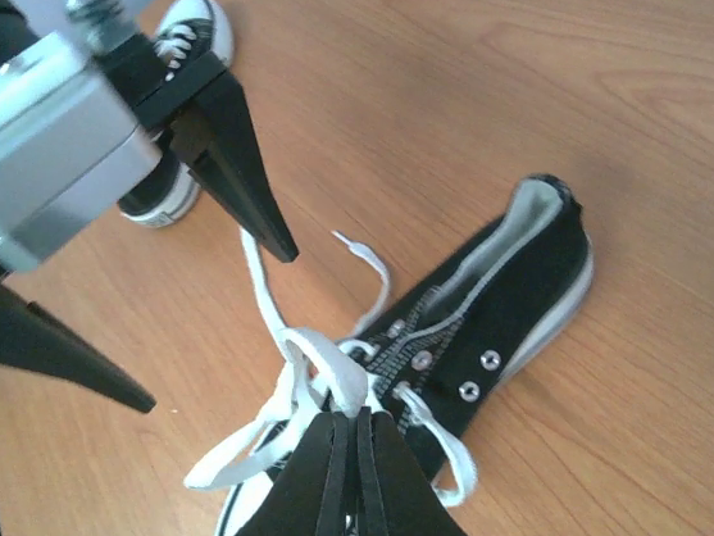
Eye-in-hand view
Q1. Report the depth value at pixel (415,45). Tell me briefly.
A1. Depth: 0.391m.

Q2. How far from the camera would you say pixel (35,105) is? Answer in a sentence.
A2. I'd say 0.099m.

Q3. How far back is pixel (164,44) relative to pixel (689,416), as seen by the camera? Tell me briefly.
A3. Approximately 0.211m.

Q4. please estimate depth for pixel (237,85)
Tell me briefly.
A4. Looks like 0.186m.

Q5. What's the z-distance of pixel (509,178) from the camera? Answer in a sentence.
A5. I'd say 0.312m.

